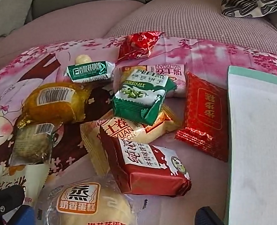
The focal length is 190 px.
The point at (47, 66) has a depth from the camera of 14.5 in.
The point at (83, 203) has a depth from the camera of 4.8 in.
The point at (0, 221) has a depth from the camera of 2.9 in.
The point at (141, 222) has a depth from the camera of 5.7 in.
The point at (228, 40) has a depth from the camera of 15.7 in.
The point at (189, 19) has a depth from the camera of 18.6 in.
